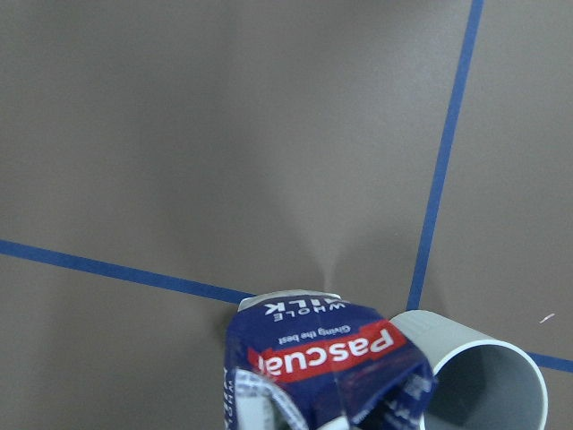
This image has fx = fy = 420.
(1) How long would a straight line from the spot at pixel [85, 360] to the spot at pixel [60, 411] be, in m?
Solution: Approx. 0.04 metres.
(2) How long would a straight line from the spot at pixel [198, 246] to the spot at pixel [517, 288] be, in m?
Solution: Approx. 0.27 metres.
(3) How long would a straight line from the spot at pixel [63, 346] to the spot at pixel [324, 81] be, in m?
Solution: Approx. 0.28 metres.
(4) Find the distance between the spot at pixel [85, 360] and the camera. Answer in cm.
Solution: Approx. 31 centimetres.
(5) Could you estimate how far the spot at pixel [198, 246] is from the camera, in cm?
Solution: Approx. 32 centimetres.
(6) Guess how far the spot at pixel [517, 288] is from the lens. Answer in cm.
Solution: Approx. 35 centimetres.
